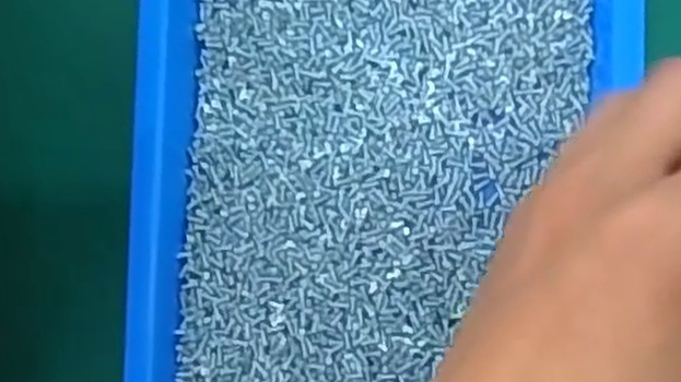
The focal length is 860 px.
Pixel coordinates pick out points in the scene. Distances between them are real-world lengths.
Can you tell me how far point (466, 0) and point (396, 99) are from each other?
4.3cm

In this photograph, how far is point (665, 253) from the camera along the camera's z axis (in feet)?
0.58

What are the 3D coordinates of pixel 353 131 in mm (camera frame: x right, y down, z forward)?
(5, -21, 314)

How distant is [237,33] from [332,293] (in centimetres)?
10.3

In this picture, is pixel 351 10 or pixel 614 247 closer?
pixel 614 247

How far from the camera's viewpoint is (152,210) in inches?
12.04

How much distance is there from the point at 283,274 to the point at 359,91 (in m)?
0.07

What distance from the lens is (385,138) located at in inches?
12.34

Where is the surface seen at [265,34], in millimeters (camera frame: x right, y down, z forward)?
(-27, -57, 324)

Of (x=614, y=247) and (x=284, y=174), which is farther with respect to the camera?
(x=284, y=174)

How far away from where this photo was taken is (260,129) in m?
0.32

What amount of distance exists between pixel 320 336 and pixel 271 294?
23 mm

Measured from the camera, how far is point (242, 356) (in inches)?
12.02

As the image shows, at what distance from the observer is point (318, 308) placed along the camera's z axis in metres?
0.30

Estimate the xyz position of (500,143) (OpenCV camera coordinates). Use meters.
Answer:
(0.057, -0.017, 0.308)

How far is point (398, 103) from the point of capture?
1.032 feet

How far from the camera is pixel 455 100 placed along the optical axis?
0.31m

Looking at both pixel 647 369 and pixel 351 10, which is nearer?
pixel 647 369

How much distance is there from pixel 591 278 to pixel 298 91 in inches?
6.48

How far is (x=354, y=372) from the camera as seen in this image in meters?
0.30
